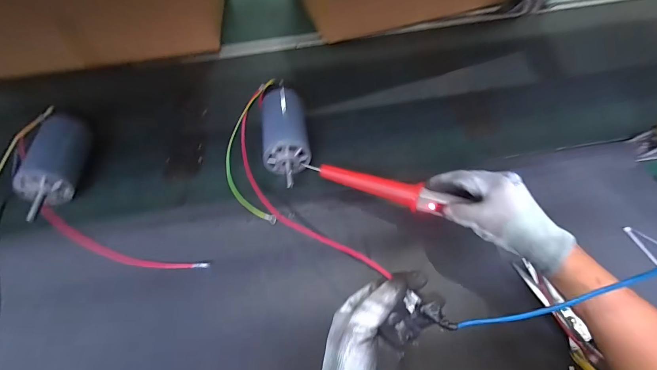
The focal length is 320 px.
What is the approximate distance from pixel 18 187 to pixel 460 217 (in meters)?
0.624

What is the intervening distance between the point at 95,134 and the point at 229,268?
1.190 feet

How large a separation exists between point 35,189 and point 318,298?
1.494ft

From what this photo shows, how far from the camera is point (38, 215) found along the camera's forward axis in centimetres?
47.5

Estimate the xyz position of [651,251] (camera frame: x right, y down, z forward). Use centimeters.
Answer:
(42.8, 8.8, 41.9)

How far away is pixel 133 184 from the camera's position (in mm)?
548

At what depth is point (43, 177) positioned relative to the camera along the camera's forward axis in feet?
1.562

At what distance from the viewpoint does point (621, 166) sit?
48.8 centimetres

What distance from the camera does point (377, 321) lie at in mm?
286

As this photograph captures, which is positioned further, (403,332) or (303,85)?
(303,85)

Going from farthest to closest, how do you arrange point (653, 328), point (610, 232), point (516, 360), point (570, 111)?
point (570, 111) > point (610, 232) > point (516, 360) > point (653, 328)

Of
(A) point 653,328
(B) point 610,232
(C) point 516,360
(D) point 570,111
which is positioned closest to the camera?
(A) point 653,328

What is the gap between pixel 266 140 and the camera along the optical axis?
1.658 ft

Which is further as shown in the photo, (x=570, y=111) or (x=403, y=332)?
(x=570, y=111)

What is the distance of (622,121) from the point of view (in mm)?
548

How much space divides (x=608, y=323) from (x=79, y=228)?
2.142ft

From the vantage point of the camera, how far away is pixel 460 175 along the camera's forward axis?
1.217 ft

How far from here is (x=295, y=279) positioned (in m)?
0.434

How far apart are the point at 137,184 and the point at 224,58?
340 millimetres

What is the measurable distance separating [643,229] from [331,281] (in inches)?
16.96

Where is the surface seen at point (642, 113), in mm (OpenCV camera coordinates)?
(537, -121, 541)

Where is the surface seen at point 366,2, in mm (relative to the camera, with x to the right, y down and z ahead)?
(90, -435, 754)

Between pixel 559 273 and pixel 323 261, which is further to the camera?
pixel 323 261
